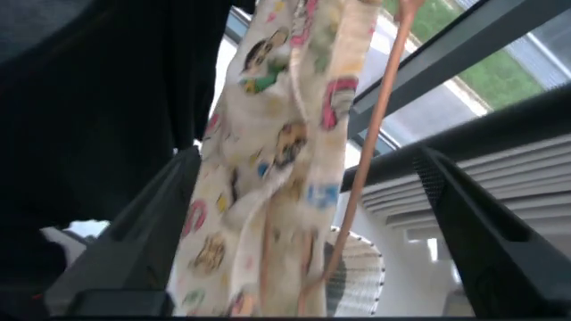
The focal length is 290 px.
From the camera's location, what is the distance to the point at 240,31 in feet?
4.046

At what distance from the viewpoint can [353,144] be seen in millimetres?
1398

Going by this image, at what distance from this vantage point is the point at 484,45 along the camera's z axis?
2.432 ft

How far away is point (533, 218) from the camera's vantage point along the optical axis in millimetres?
829

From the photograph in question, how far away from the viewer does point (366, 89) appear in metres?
1.269

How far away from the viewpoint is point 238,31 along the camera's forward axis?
123.4 cm

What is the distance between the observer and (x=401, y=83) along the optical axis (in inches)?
37.86
